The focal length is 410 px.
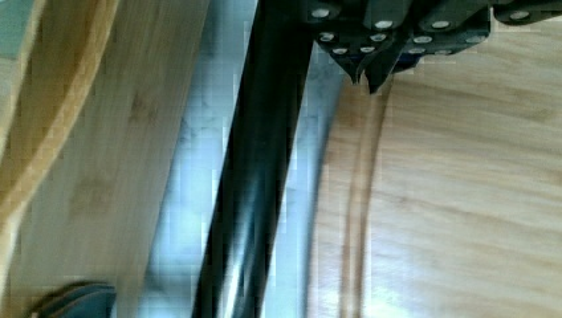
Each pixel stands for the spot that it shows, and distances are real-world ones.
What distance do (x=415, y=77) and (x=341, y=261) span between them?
0.101 m

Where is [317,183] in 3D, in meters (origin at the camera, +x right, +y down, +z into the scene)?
(0.016, 0.015, 0.213)

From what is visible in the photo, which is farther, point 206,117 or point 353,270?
point 206,117

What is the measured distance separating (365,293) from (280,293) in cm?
4.2

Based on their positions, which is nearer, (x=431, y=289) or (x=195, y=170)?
(x=431, y=289)

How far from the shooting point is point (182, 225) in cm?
21.5

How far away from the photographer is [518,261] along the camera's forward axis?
197 millimetres

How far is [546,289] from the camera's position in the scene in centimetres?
19.4

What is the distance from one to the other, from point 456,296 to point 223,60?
169mm

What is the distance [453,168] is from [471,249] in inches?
1.56

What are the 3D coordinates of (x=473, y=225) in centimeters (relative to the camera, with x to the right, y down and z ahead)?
(9.1, 3.5, 20.0)

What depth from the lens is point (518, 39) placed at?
8.29 inches

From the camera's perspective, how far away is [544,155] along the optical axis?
0.664ft

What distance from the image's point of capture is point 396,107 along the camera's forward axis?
0.209m

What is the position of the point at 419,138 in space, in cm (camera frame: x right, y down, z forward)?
(6.7, -0.8, 20.7)

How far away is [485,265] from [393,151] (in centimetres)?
7.0

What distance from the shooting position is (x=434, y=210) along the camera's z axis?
0.202 m

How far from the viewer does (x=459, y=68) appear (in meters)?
0.210

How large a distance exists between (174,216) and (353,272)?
0.096m

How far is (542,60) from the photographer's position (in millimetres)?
208

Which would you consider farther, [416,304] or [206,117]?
[206,117]
